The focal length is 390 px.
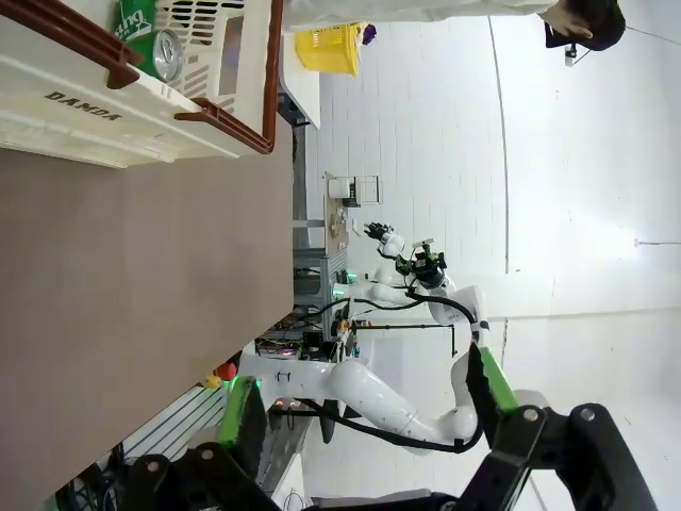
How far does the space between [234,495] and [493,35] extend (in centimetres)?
512.6

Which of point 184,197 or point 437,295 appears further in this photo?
point 437,295

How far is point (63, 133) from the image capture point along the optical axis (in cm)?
24.3

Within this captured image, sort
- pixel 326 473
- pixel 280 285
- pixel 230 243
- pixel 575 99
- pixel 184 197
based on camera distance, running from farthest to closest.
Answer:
pixel 575 99 → pixel 326 473 → pixel 280 285 → pixel 230 243 → pixel 184 197

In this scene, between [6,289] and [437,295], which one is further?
[437,295]

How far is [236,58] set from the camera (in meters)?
0.380

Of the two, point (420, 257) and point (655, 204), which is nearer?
point (420, 257)

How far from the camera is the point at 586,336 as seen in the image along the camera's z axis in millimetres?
3923

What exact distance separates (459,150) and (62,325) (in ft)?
14.198

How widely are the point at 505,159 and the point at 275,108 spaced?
4238 millimetres

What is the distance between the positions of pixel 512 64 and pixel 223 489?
4.975 metres

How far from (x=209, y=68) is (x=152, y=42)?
0.114m

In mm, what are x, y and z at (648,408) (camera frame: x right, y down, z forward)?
(4014, 1901, 3641)

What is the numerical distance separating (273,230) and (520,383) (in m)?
4.159

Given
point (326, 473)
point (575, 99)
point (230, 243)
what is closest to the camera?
point (230, 243)

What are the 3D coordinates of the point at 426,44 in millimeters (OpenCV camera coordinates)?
(1018, -2624, 4060)

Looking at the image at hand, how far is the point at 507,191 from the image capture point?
404.0 centimetres

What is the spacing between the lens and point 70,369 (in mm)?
329

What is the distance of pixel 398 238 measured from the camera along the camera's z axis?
2.914 metres

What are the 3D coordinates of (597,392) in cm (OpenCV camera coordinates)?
(320.9, 162.3, 391.1)

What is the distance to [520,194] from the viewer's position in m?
4.013

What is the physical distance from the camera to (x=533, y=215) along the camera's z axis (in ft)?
13.116

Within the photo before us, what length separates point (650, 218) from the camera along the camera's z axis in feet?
12.048
